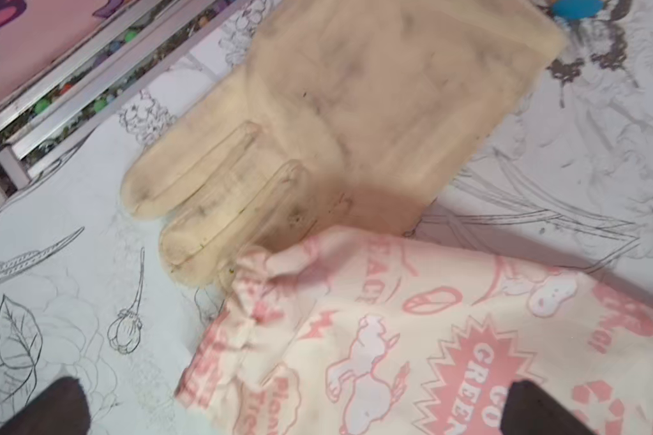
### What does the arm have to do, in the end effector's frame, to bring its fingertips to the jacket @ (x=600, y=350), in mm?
right: 157 mm / down: 94 mm / forward: 94 mm

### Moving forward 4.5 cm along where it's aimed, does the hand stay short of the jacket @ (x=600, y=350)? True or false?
true

